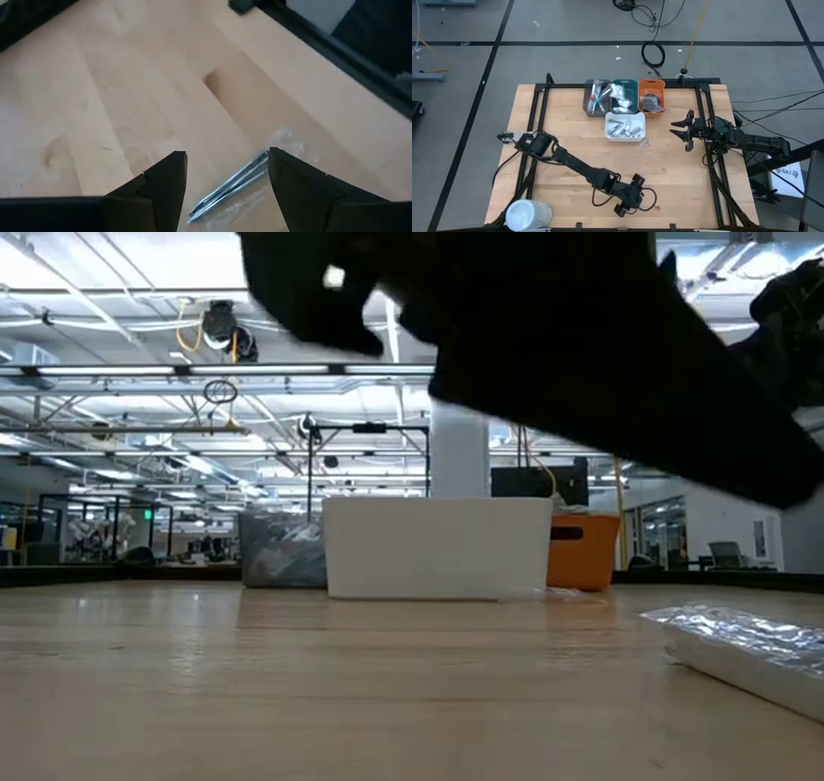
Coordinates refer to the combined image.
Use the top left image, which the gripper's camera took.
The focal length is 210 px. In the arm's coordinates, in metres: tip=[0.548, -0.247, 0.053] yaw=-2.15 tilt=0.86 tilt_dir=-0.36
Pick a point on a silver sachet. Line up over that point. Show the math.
Silver sachet: pixel (239, 186)
Where the gripper would land: (238, 174)
Gap right in the picture ≈ 0.000 m
Gap up in the picture ≈ -0.008 m
Picture right, in the arm's axes = (cos(yaw), sin(yaw)) = (cos(-2.15), sin(-2.15)) = (-0.547, -0.837)
Picture up, in the arm's axes = (-sin(yaw), cos(yaw)) = (0.837, -0.547)
Move = gap right × picture right + gap up × picture up = 0.000 × (-0.547, -0.837) + (-0.008) × (0.837, -0.547) = (-0.007, 0.004) m
New position = tip + move = (0.548, -0.247) + (-0.007, 0.004) = (0.541, -0.243) m
Length of the move = √((-0.007)² + 0.004²) = 0.008 m
Lined up to begin with (within 0.02 m)? 0.008 < 0.02, so yes
